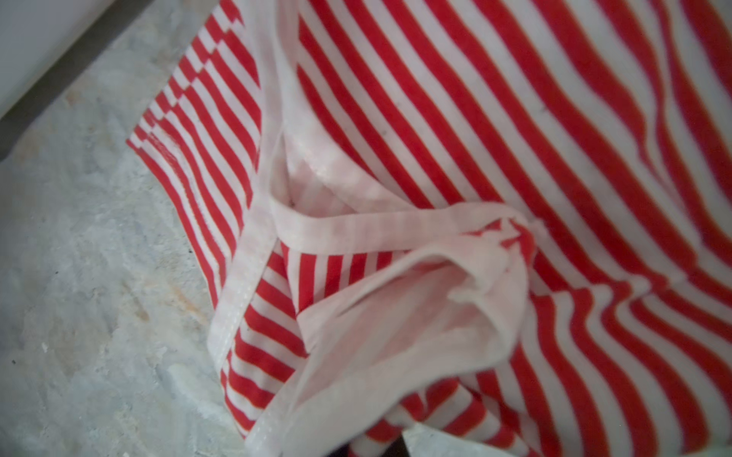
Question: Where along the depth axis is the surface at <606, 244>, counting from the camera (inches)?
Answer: 3.3 inches

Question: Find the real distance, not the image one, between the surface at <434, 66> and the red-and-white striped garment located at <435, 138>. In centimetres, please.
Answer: 2.1 centimetres

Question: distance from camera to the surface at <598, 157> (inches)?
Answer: 3.1 inches

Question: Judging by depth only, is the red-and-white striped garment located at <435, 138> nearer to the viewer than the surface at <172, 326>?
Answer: yes

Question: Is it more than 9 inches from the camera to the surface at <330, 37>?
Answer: no

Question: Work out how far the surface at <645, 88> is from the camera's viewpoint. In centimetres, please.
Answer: 7.2 centimetres

